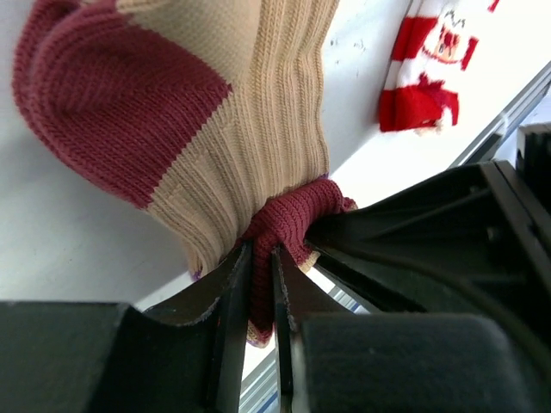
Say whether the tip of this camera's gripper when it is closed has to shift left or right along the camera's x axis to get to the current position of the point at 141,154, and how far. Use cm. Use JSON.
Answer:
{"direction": "left", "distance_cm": 2.9}

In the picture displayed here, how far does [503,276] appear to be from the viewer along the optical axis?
0.290 feet

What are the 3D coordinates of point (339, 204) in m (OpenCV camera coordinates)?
(0.031, -0.002, 0.162)

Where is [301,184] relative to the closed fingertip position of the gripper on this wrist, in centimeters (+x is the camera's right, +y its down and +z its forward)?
(1.8, -2.9, 0.4)

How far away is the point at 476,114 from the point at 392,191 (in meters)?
0.139

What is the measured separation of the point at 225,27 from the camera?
82mm

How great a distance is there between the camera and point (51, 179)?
86 millimetres

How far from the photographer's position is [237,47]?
3.52 inches

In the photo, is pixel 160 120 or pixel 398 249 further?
pixel 398 249

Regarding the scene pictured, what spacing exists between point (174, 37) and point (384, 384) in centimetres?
7.7

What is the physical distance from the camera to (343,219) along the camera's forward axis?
0.151 meters

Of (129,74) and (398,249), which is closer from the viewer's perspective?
(129,74)

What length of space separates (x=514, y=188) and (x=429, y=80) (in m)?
0.107

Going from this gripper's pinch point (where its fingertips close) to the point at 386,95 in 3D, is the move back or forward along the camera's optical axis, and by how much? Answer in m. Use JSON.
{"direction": "forward", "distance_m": 0.029}

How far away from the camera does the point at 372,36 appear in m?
0.151

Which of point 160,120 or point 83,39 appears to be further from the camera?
point 160,120

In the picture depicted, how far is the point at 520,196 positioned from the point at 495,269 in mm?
26

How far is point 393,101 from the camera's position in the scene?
7.05 inches

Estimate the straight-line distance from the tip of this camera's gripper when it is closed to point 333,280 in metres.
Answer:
0.039

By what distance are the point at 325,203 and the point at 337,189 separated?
0.010m

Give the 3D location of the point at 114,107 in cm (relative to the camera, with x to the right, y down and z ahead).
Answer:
(-3.9, -2.4, 8.1)

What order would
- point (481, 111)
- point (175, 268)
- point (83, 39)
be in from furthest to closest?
point (481, 111), point (175, 268), point (83, 39)

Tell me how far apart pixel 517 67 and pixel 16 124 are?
0.420 m

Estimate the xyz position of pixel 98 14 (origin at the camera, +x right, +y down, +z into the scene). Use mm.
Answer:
(-34, -37, 64)

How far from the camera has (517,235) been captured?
0.297 feet

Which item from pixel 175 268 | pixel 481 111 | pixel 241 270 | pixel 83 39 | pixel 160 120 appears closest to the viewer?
pixel 83 39

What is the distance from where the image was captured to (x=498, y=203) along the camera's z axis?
0.106 m
